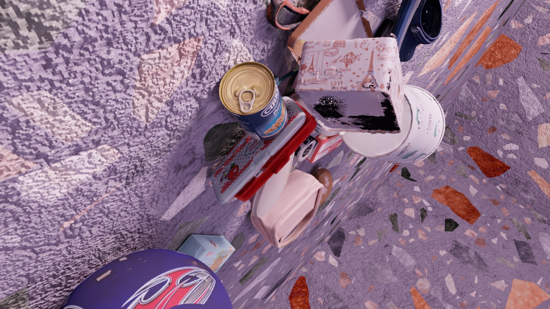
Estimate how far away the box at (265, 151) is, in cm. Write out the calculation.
Opposite edges: (302, 108), (217, 199)
Real span parallel to the image plane: about 20.6 cm
Apparent span = sqrt((302 - 217)^2 + (199 - 108)^2) = 125 px
Focal length: about 390 px
Distance from the camera = focal length * real span / apparent span = 390 * 20.6 / 125 = 64.3 cm
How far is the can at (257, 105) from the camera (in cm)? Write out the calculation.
Opposite edges: (230, 69), (280, 131)
Real span parallel to the image plane: about 11.4 cm
Apparent span = sqrt((280 - 230)^2 + (131 - 69)^2) = 80 px
Distance from the camera = focal length * real span / apparent span = 390 * 11.4 / 80 = 55.6 cm
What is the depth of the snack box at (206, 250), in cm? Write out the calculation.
Opposite edges: (188, 236), (227, 259)
Real span parallel to the image plane: about 9.9 cm
Apparent span = sqrt((227 - 188)^2 + (259 - 236)^2) = 45 px
Distance from the camera = focal length * real span / apparent span = 390 * 9.9 / 45 = 85.8 cm
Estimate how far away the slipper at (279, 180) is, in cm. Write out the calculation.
Opposite edges: (295, 101), (259, 217)
Real span parallel to the image plane: about 23.8 cm
Apparent span = sqrt((295 - 259)^2 + (217 - 101)^2) = 121 px
Distance from the camera = focal length * real span / apparent span = 390 * 23.8 / 121 = 76.7 cm
